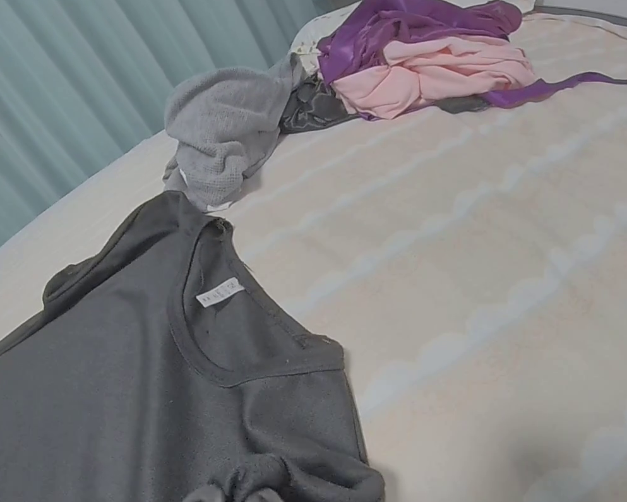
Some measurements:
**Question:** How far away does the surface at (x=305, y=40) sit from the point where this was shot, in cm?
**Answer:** 104.5 cm

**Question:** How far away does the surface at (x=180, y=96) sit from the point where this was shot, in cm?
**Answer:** 39.6 cm

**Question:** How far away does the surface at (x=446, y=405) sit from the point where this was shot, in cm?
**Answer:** 13.0 cm

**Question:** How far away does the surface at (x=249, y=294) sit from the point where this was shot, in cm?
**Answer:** 21.8 cm

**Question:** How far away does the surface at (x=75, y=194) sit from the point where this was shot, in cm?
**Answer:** 90.9 cm

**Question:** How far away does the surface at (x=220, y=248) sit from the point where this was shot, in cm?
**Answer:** 27.3 cm

